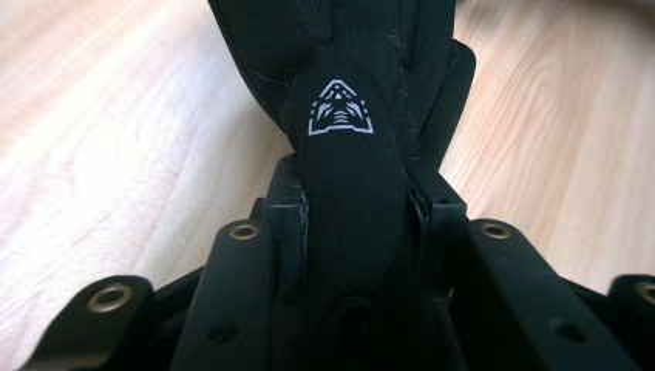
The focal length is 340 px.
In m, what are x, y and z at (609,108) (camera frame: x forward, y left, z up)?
(0.220, -0.186, 0.051)

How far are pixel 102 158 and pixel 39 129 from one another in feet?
0.085

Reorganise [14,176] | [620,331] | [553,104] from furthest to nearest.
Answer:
[553,104] > [14,176] > [620,331]

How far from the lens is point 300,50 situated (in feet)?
0.327

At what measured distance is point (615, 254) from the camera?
0.186 metres

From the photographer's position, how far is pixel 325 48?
98 millimetres

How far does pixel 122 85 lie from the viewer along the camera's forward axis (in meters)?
0.143

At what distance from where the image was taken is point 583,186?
0.195m

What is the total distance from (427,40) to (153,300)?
11.1cm

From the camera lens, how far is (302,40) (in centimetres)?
9.9

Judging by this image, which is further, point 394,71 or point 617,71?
point 617,71

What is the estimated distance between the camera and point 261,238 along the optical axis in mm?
73

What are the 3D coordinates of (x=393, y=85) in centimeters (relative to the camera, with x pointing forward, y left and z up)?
(10.4, -2.0, 3.1)

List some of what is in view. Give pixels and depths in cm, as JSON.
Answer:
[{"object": "glove", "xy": [351, 215], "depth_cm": 8.1}, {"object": "white triangular logo", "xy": [340, 110], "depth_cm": 9.1}]

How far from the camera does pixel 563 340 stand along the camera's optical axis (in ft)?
0.158

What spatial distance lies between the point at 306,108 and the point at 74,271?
0.104 metres

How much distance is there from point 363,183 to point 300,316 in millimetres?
35

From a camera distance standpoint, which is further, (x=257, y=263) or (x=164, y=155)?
(x=164, y=155)
